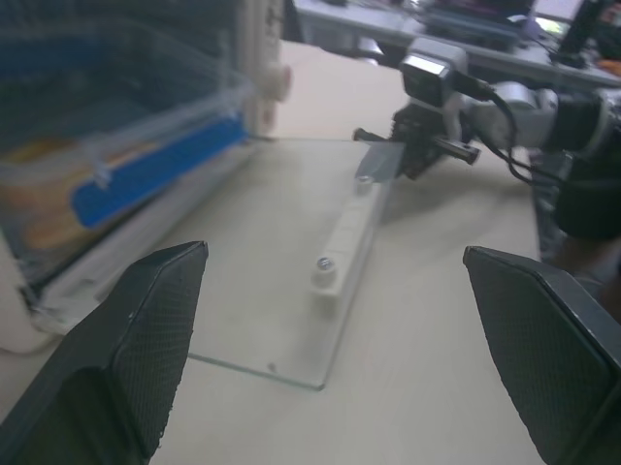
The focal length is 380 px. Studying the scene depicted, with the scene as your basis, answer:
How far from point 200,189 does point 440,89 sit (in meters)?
0.225

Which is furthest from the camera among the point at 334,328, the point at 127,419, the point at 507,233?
the point at 507,233

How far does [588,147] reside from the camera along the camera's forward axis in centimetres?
39.3

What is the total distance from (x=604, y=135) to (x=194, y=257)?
447mm

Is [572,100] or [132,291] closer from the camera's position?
[132,291]

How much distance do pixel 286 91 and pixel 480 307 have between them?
0.296 m

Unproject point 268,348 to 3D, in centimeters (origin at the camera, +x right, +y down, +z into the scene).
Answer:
(-2.6, 7.1, 23.5)

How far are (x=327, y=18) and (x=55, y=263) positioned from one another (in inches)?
41.70

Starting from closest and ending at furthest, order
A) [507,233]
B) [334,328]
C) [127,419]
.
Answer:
[127,419] < [334,328] < [507,233]

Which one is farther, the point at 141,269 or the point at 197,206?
the point at 197,206

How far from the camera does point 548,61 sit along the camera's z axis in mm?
1004

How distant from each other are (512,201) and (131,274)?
41.3 cm

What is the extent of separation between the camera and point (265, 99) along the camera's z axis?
1.179 ft

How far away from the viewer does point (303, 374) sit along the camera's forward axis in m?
0.225

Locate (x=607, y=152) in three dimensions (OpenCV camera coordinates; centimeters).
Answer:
(30.5, -8.4, 38.7)

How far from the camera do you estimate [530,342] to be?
0.237 feet

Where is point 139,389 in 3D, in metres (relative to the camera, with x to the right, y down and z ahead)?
(-0.029, 0.026, 0.063)

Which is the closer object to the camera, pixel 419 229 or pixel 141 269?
pixel 141 269

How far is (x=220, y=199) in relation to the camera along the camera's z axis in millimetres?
342

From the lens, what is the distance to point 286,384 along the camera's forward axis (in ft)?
0.720

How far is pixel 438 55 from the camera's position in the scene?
0.334 meters

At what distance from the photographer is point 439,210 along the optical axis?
0.368 metres

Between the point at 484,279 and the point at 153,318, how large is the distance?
0.240 feet
